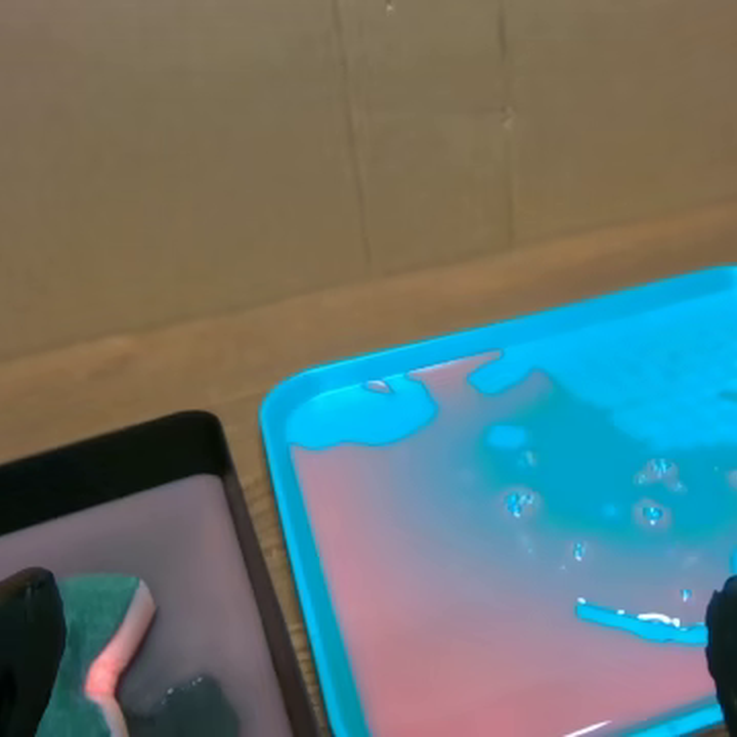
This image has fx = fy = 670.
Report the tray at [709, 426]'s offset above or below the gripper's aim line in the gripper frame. Down by 12.0 centimeters
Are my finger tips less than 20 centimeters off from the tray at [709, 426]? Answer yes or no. No
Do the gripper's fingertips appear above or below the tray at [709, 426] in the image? Below
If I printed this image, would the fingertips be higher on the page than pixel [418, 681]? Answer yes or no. Yes
